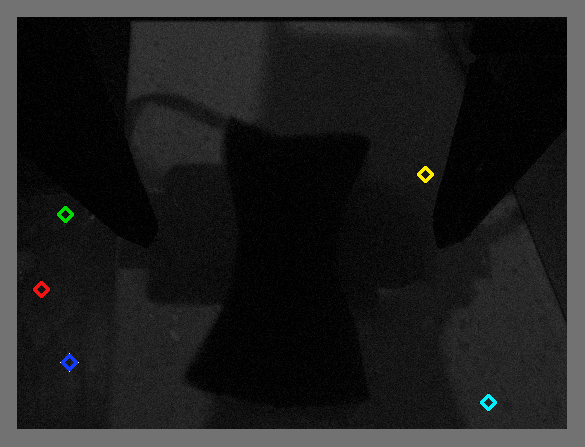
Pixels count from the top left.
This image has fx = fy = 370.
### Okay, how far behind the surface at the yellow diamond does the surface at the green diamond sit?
Approximately 21.7 cm

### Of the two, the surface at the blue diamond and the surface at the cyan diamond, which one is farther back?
The surface at the blue diamond

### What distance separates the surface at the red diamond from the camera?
Approximately 38.7 cm

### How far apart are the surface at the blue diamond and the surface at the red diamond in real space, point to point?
Approximately 8.3 cm

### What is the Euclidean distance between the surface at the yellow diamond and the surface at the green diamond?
Approximately 36.4 cm

